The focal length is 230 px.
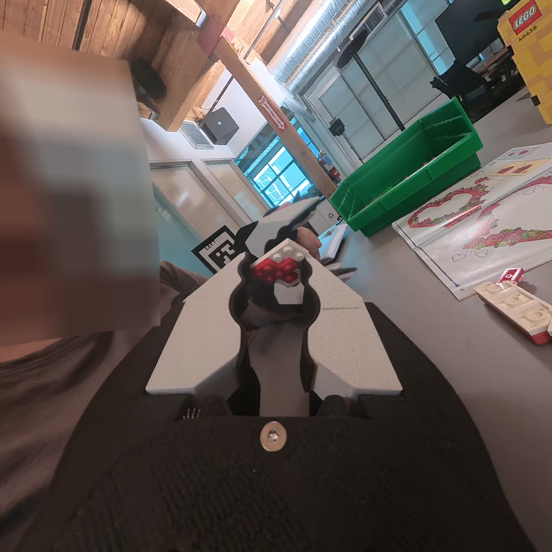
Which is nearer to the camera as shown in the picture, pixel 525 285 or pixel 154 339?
pixel 154 339

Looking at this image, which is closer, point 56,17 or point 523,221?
point 523,221

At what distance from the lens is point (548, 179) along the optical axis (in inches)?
7.77

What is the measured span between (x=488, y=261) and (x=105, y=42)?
12.108 ft

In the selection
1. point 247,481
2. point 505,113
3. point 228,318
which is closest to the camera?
point 247,481

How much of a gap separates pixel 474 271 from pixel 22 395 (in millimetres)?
396

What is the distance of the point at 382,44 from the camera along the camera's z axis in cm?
488.6

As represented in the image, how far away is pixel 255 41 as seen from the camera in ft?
10.227

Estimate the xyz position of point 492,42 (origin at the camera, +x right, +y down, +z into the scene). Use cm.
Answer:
(360.8, -389.0, 385.7)

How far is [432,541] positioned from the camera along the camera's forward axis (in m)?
0.037

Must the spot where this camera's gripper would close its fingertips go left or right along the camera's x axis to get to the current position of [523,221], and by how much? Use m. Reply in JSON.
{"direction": "right", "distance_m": 0.198}

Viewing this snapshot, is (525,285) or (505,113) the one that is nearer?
(525,285)

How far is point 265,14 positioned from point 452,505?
5.216 metres

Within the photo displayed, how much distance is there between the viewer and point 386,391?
6.3cm

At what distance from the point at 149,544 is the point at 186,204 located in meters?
3.190

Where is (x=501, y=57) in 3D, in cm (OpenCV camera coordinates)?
(253.7, -246.3, 260.5)

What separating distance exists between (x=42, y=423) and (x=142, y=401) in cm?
23.1

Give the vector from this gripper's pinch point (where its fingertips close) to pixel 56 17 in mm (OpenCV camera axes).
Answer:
(-1849, -2157, 1795)

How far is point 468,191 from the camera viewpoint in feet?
0.984

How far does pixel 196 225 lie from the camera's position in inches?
111.90

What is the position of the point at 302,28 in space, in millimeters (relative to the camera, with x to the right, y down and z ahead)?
(401, -3767, 3526)

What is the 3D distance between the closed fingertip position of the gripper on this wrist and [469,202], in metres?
0.267

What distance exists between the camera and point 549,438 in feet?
0.290

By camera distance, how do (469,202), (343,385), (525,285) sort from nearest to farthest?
(343,385) < (525,285) < (469,202)

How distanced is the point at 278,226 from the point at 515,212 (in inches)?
7.95

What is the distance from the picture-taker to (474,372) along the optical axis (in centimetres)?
12.5

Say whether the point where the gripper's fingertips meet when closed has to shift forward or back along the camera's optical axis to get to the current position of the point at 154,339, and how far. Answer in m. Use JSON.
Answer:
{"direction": "back", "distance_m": 0.075}
